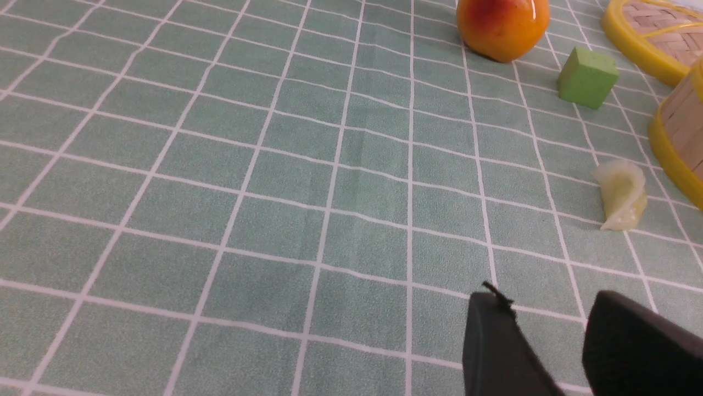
shallower of the surface at x=114, y=25 and the surface at x=289, y=237:
surface at x=289, y=237
the surface at x=164, y=173 or the surface at x=104, y=307 nearer camera:
surface at x=104, y=307
camera range to the surface at x=577, y=274 (m):
0.28
